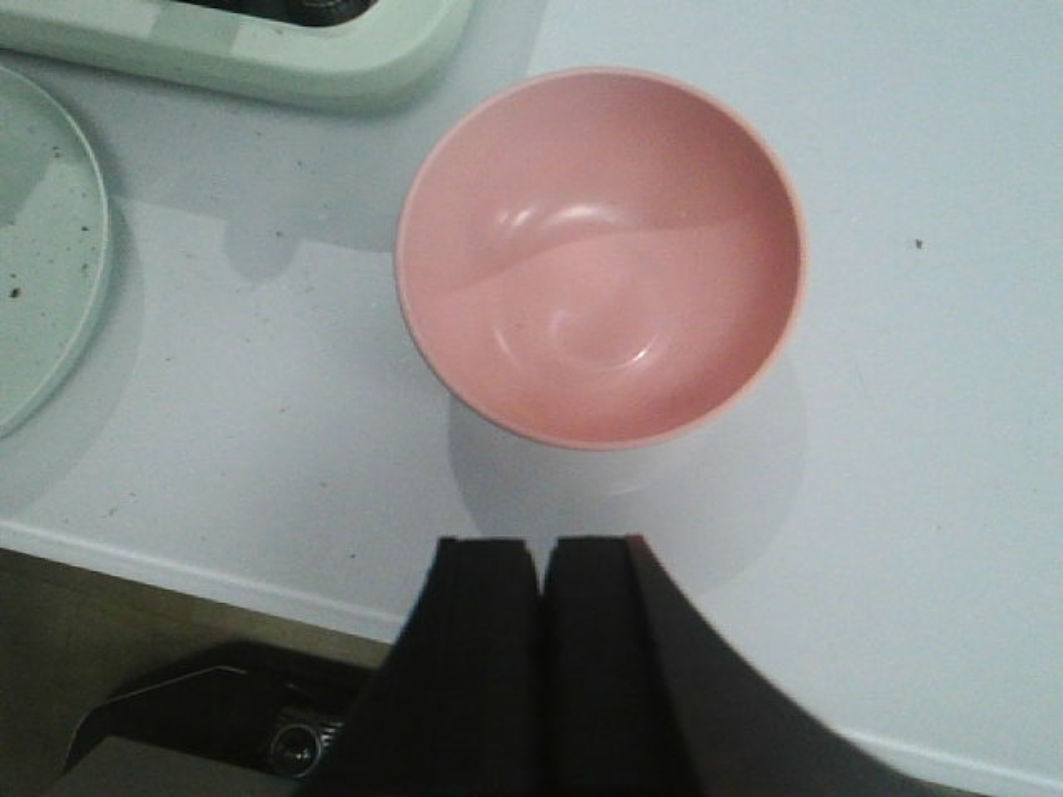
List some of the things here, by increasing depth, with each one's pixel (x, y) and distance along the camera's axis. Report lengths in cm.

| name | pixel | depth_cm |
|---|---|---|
| light green plastic appliance | [379, 57] | 29.3 |
| pink bowl | [592, 258] | 31.8 |
| light green plate | [53, 208] | 34.2 |

